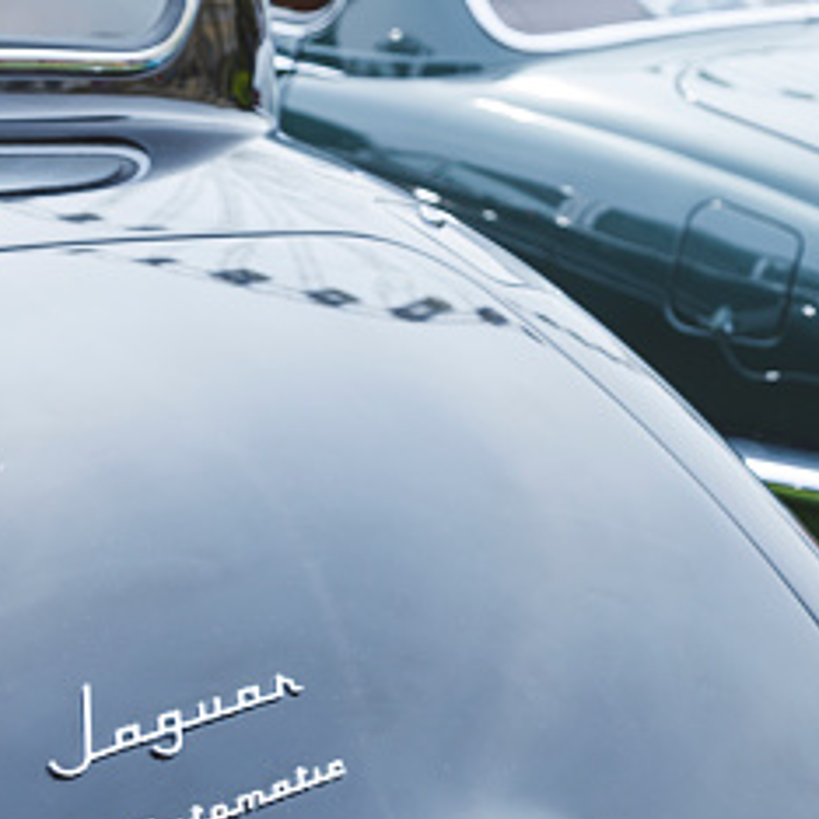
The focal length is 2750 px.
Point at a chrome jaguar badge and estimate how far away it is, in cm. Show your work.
Position in the image: (166, 726)
Edges: (47, 764), (302, 687)
Size in the image = sqrt((302 - 47)^2 + (764 - 687)^2) = 266 px
Real size: about 16.0 cm
Distance from the camera = focal length * real size / size in the image = 2750 * 16.0 / 266 = 165.4 cm
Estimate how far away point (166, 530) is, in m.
1.713
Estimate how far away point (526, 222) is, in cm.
293.0
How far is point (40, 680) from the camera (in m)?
1.641
